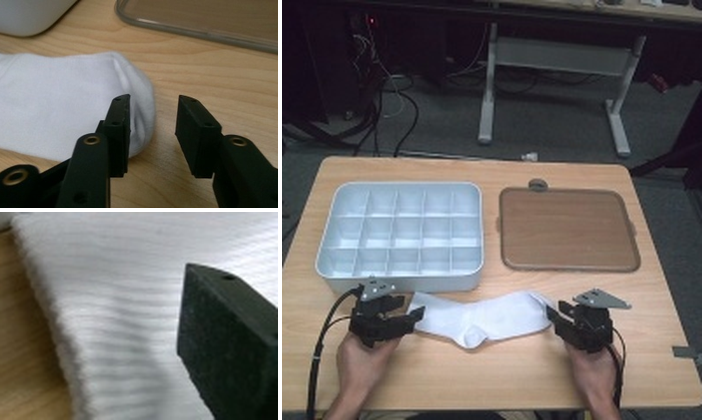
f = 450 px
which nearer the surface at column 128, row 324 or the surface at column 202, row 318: The surface at column 202, row 318.
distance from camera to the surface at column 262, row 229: 221mm.
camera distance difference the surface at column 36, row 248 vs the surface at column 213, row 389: 69mm.
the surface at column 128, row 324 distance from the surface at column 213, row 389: 76mm.
